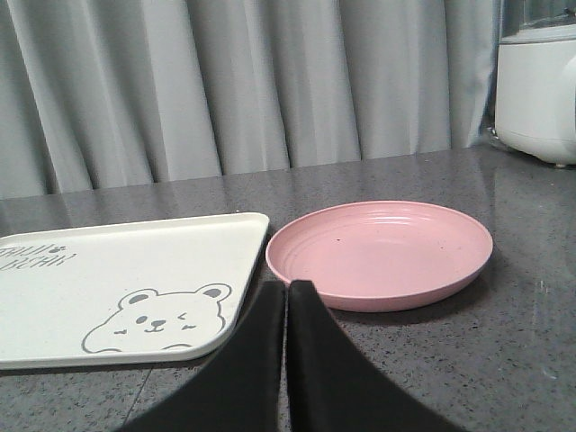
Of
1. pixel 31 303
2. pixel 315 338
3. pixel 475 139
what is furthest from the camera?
pixel 475 139

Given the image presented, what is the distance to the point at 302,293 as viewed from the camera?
0.350ft

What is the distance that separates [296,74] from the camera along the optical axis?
30.48 inches

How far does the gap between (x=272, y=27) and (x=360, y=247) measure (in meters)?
0.45

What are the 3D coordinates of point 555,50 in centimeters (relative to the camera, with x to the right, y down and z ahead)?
(33.0, -18.6, 55.1)

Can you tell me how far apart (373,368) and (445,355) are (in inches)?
9.63

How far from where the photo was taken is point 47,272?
0.50 m

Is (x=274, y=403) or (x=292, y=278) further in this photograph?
(x=292, y=278)

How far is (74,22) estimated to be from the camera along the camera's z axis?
2.501 ft

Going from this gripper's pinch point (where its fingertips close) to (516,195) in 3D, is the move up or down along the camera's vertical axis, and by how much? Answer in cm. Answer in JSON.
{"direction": "up", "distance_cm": 3.8}

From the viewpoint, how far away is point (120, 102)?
78.2cm

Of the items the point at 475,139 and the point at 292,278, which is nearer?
the point at 292,278

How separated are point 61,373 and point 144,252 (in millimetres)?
196

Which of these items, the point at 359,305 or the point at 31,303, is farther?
the point at 31,303

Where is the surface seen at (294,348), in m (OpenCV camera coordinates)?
(0.002, 0.030, 0.092)

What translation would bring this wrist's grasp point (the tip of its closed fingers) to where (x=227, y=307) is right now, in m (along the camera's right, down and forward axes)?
(-0.050, 0.059, 0.256)

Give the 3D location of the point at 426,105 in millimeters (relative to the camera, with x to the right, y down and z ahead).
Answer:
(236, -164, 759)

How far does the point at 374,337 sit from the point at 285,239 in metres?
0.16

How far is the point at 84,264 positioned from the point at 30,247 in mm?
130

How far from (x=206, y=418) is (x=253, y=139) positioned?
764mm

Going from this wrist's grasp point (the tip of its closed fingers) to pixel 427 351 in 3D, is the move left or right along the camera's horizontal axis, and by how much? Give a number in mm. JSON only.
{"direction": "right", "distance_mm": 94}

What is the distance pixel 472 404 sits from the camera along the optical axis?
10.01 inches

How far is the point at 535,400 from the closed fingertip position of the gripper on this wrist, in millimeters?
206

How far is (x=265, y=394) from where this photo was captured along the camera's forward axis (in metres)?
0.07

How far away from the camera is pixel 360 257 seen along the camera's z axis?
0.43 m

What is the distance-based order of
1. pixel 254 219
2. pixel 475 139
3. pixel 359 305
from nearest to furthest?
pixel 359 305
pixel 254 219
pixel 475 139

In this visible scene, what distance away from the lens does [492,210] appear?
508 millimetres
